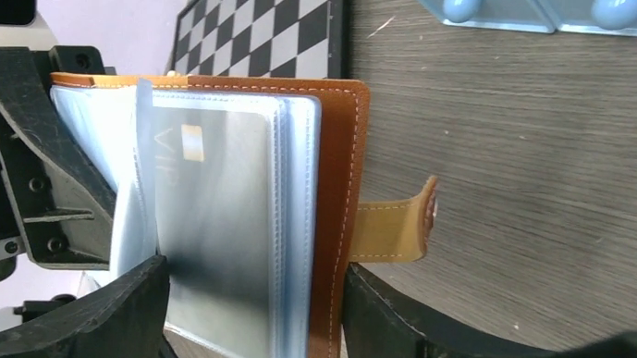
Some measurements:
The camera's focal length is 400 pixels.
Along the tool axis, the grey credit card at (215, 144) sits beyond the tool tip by 1.2 cm.
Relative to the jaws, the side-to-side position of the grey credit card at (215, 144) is 1.0 cm to the left.
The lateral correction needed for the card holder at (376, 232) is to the right.
